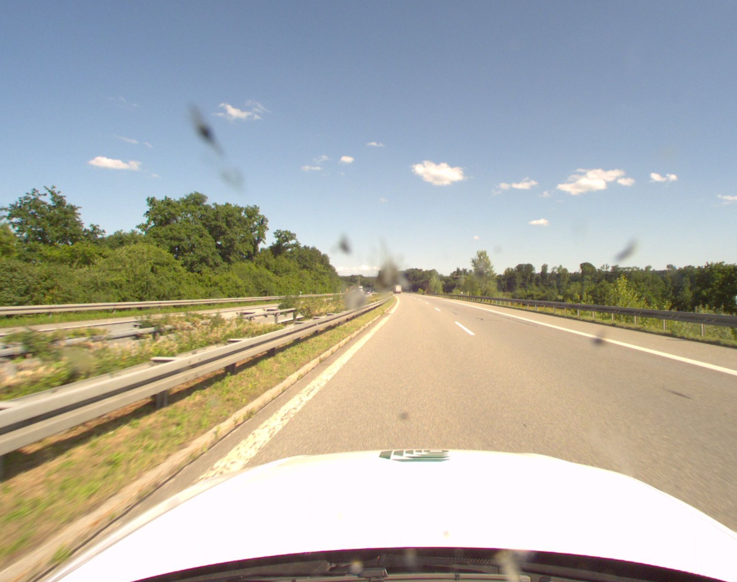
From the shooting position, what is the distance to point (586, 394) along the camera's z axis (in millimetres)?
5739

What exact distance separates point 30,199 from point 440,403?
48.0m

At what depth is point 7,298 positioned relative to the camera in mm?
20493

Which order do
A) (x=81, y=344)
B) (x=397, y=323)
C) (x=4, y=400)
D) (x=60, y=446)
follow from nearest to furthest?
(x=4, y=400) < (x=60, y=446) < (x=81, y=344) < (x=397, y=323)

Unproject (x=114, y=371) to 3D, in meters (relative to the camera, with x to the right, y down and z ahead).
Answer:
(-2.55, 0.80, 4.60)

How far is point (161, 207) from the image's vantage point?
250ft

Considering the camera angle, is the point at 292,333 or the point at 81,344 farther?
the point at 292,333

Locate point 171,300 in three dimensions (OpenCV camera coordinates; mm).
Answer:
(-12699, 630, 29330)

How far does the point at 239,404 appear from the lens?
18.2 ft

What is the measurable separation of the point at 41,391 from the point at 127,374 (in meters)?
0.59

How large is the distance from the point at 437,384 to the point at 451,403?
3.89ft

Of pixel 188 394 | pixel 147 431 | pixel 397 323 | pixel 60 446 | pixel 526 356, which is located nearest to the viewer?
pixel 60 446

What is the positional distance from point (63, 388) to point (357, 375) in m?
4.48

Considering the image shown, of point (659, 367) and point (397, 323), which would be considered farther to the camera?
point (397, 323)

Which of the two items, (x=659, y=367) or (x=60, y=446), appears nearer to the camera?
(x=60, y=446)

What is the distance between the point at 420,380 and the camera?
7125 millimetres

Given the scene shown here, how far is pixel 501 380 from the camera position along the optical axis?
6.91 metres

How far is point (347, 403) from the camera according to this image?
5.82 m

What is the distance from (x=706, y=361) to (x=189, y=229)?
76.9 metres

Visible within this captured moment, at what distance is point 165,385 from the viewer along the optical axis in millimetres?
4739

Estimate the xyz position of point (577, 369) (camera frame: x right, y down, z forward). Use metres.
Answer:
(3.90, 1.44, 7.58)

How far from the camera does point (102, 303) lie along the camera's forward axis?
26409 mm

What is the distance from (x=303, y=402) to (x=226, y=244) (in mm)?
75450
